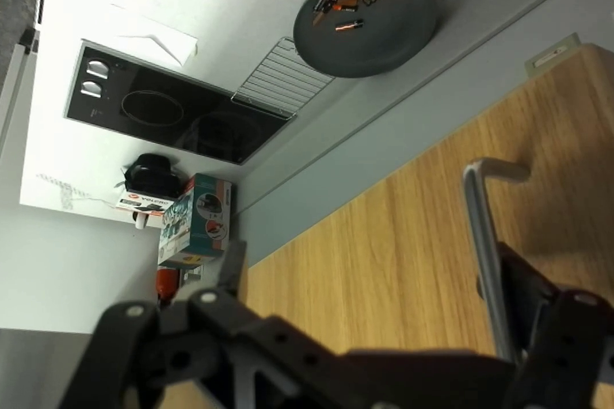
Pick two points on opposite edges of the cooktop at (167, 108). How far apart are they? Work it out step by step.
Actual size: about 48.9 cm
Edge pixels: (75, 78), (266, 142)
Size in the image = sqrt((266 - 75)^2 + (142 - 78)^2) = 201 px
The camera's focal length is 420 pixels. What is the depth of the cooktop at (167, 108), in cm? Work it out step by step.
Distance from the camera = focal length * actual size / size in the image = 420 * 48.9 / 201 = 102.2 cm
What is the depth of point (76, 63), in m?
0.877
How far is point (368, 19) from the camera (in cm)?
76.6
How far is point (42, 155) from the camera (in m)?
1.241
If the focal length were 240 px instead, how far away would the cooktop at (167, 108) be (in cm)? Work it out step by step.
Distance from the camera = focal length * actual size / size in the image = 240 * 48.9 / 201 = 58.4 cm
